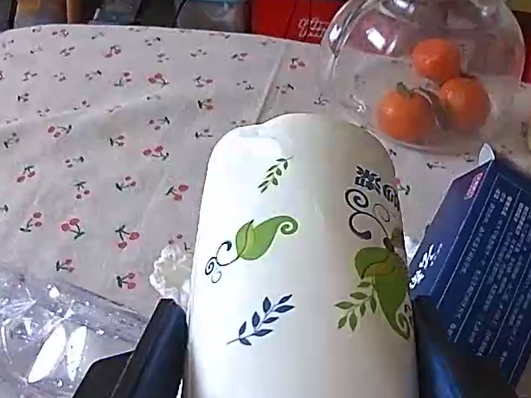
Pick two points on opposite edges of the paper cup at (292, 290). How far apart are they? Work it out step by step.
True size ≈ 4.5 cm
Endpoints: (191, 281), (409, 302)
Apparent size = √((409 − 191)² + (302 − 281)²) = 219 px
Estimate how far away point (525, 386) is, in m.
0.235
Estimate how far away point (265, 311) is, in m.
0.096
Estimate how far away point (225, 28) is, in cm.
95.3
